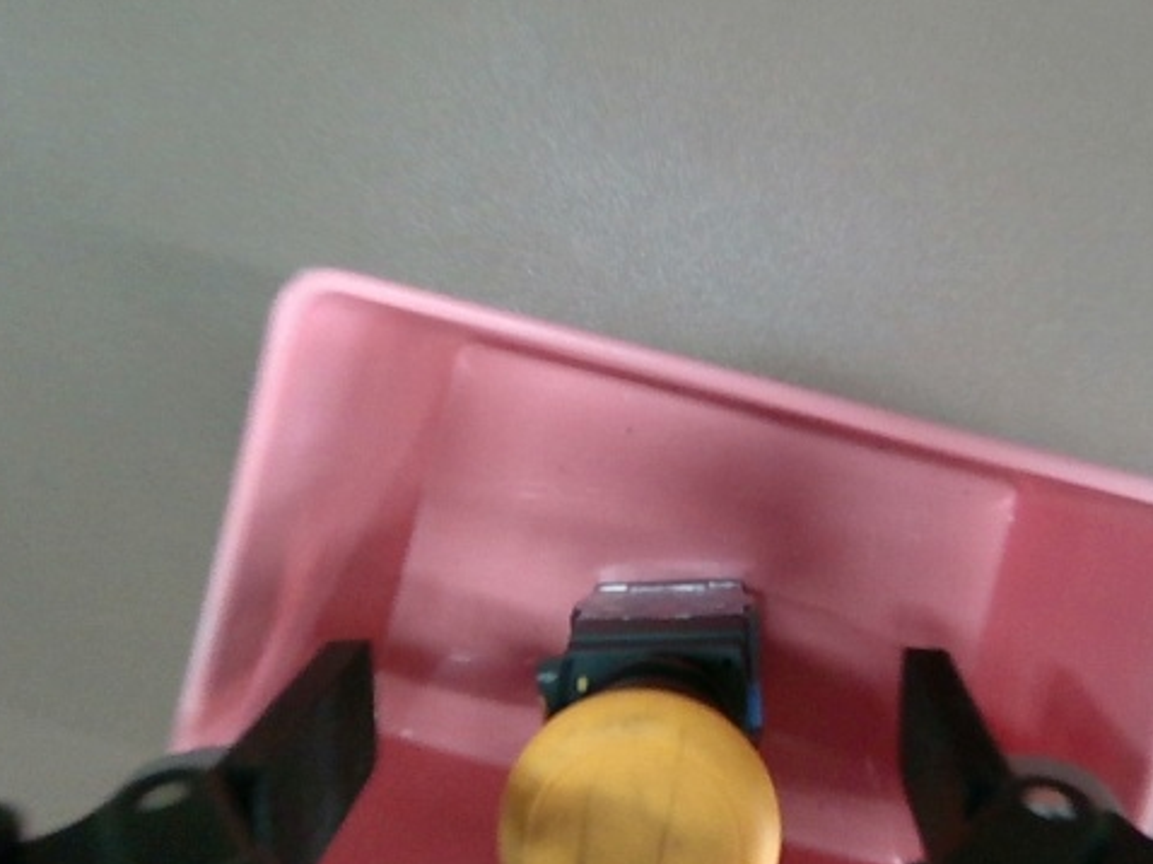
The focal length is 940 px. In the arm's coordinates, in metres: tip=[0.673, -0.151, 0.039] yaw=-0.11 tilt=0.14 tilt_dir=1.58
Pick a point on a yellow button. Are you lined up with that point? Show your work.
Yellow button: pixel (640, 804)
Spot straight below the gripper: (646, 674)
Gap right in the picture ≈ 0.003 m
Gap up in the picture ≈ -0.005 m
Picture right, in the arm's axes = (cos(yaw), sin(yaw)) = (cos(-0.11), sin(-0.11)) = (0.994, -0.110)
Picture up, in the arm's axes = (-sin(yaw), cos(yaw)) = (0.110, 0.994)
Move = gap right * picture right + gap up * picture up = 0.003 * (0.994, -0.110) + (-0.005) * (0.110, 0.994) = (0.002, -0.005) m
Target = tip + move = (0.673, -0.151) + (0.002, -0.005) = (0.675, -0.156) m
Length of the move = sqrt(0.002^2 + (-0.005)^2) = 0.005 m
Lined up (within 0.02 m)? 0.005 < 0.02, so yes
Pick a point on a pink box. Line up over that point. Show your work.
Pink box: pixel (1137, 549)
Spot straight below the gripper: (646, 674)
Gap right in the picture ≈ 0.086 m
Gap up in the picture ≈ 0.021 m
Picture right, in the arm's axes = (cos(yaw), sin(yaw)) = (cos(-0.11), sin(-0.11)) = (0.994, -0.110)
Picture up, in the arm's axes = (-sin(yaw), cos(yaw)) = (0.110, 0.994)
Move = gap right * picture right + gap up * picture up = 0.086 * (0.994, -0.110) + 0.021 * (0.110, 0.994) = (0.088, 0.011) m
Target = tip + move = (0.673, -0.151) + (0.088, 0.011) = (0.761, -0.140) m
Length of the move = sqrt(0.088^2 + 0.011^2) = 0.089 m
Already lined up (within 0.02 m)? 0.089 >= 0.02, so no
